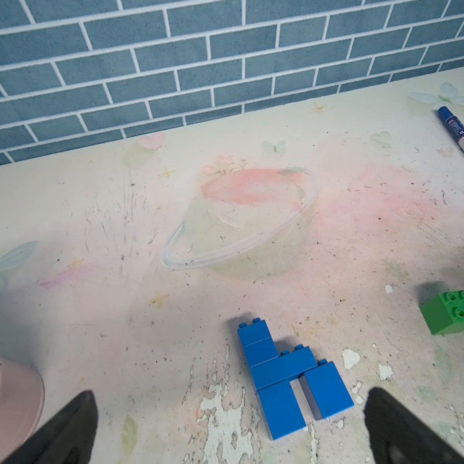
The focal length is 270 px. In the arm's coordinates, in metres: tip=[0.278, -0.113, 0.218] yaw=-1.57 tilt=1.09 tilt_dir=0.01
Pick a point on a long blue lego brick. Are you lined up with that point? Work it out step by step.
Long blue lego brick: at (284, 417)
Going straight down, the gripper lands at: (235, 428)
Error right in the picture ≈ 0.044 m
Error up in the picture ≈ 0.006 m
Picture right, in the arm's axes = (cos(yaw), sin(yaw)) = (cos(-1.57), sin(-1.57)) = (0.001, -1.000)
Picture up, in the arm's axes = (-sin(yaw), cos(yaw)) = (1.000, 0.001)
Move = error right * picture right + error up * picture up = 0.044 * (0.001, -1.000) + 0.006 * (1.000, 0.001) = (0.006, -0.044) m
New position = tip + move = (0.278, -0.113) + (0.006, -0.044) = (0.284, -0.157) m
Distance to move = sqrt(0.006^2 + (-0.044)^2) = 0.044 m
Lined up (within 0.02 m)? 0.044 >= 0.02, so no
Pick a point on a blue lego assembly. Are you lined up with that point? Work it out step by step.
Blue lego assembly: at (324, 388)
Going straight down, the gripper lands at: (235, 428)
Error right in the picture ≈ 0.084 m
Error up in the picture ≈ 0.027 m
Picture right, in the arm's axes = (cos(yaw), sin(yaw)) = (cos(-1.57), sin(-1.57)) = (0.001, -1.000)
Picture up, in the arm's axes = (-sin(yaw), cos(yaw)) = (1.000, 0.001)
Move = error right * picture right + error up * picture up = 0.084 * (0.001, -1.000) + 0.027 * (1.000, 0.001) = (0.027, -0.084) m
New position = tip + move = (0.278, -0.113) + (0.027, -0.084) = (0.305, -0.197) m
Distance to move = sqrt(0.027^2 + (-0.084)^2) = 0.088 m
Lined up (within 0.02 m)? 0.088 >= 0.02, so no
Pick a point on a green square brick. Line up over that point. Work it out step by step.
Green square brick: at (452, 314)
Going straight down, the gripper lands at: (235, 428)
Error right in the picture ≈ 0.222 m
Error up in the picture ≈ 0.088 m
Picture right, in the arm's axes = (cos(yaw), sin(yaw)) = (cos(-1.57), sin(-1.57)) = (0.001, -1.000)
Picture up, in the arm's axes = (-sin(yaw), cos(yaw)) = (1.000, 0.001)
Move = error right * picture right + error up * picture up = 0.222 * (0.001, -1.000) + 0.088 * (1.000, 0.001) = (0.088, -0.222) m
New position = tip + move = (0.278, -0.113) + (0.088, -0.222) = (0.366, -0.335) m
Distance to move = sqrt(0.088^2 + (-0.222)^2) = 0.239 m
Lined up to begin with (within 0.02 m)? 0.239 >= 0.02, so no
